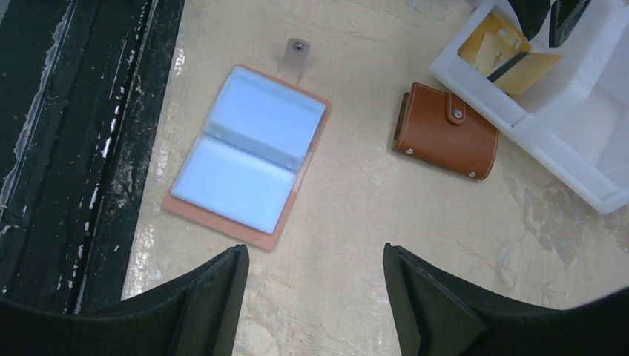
If the image were mistakenly rotated a full 360 degrees, which side of centre would the white bin seen at x=577, y=85 land on, right or left? Answer: right
If the gripper and the brown wallet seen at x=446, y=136 were listed in the camera's left-to-right order, would the brown wallet come first? Answer: no
